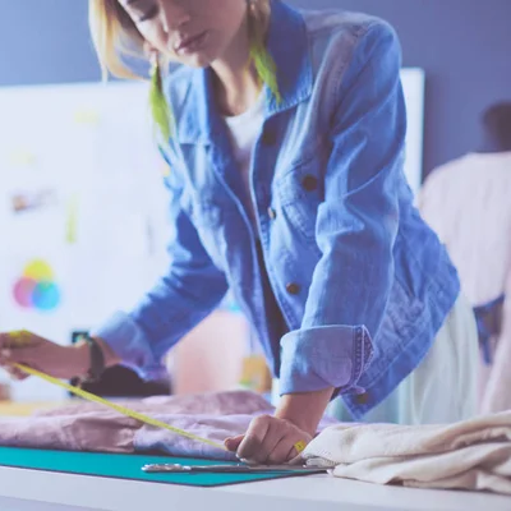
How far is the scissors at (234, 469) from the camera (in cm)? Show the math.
Edge pixels: (141, 467), (327, 468)
True size across the line of sight ≈ 23.7 cm
Size in the image = sqrt((327 - 141)^2 + (468 - 467)^2) = 186 px
Focal length ≈ 1560 px
Distance from the camera = focal length * true size / size in the image = 1560 * 23.7 / 186 = 198.8 cm
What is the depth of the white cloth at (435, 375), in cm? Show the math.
Edge pixels: (325, 415), (465, 297)
True size across the line of sight ≈ 31.5 cm
Size in the image = sqrt((465 - 325)^2 + (415 - 297)^2) = 183 px
Distance from the camera = focal length * true size / size in the image = 1560 * 31.5 / 183 = 268.5 cm
